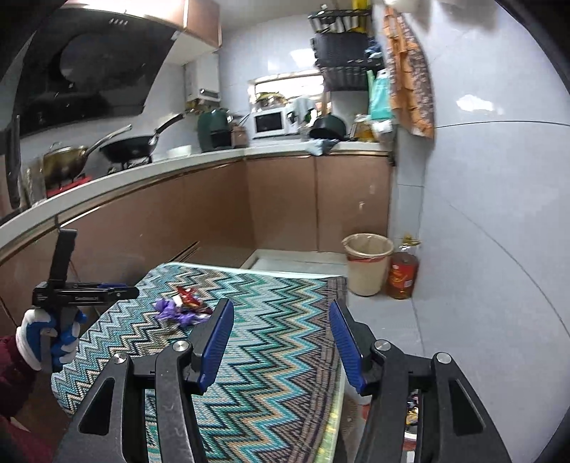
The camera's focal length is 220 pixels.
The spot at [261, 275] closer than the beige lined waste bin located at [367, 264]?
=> Yes
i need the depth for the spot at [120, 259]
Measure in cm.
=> 57.1 centimetres
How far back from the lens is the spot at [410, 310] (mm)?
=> 993 millimetres
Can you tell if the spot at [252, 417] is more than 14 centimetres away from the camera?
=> Yes
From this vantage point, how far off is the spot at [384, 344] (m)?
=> 0.074 metres
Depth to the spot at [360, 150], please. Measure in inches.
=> 43.5 inches
